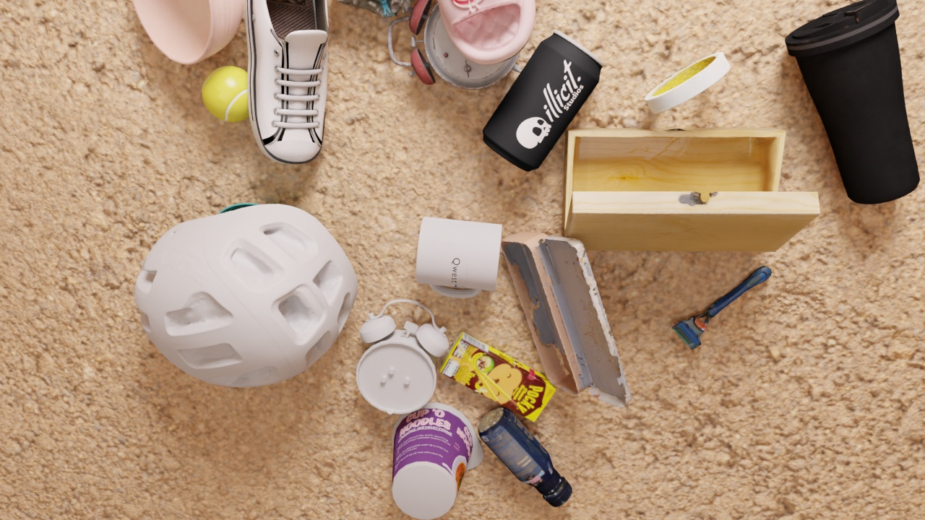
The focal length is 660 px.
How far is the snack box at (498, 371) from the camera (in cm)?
89.9
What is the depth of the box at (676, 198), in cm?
76.6
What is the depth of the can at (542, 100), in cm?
76.3
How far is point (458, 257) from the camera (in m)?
0.794
